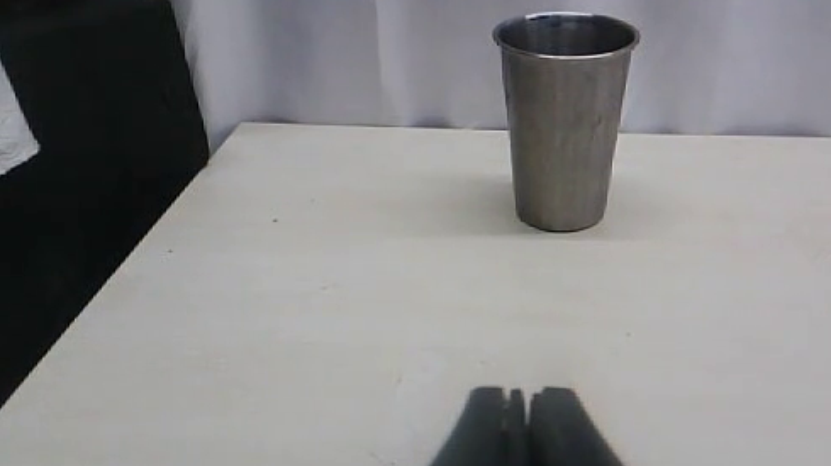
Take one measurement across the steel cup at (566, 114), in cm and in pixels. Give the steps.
Actual size ≈ 14.7 cm
Edges: (566, 12), (566, 231)
Apparent size = 231 - 12 = 219 px
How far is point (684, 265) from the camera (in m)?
0.521
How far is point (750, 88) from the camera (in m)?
0.670
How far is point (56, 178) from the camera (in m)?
0.506
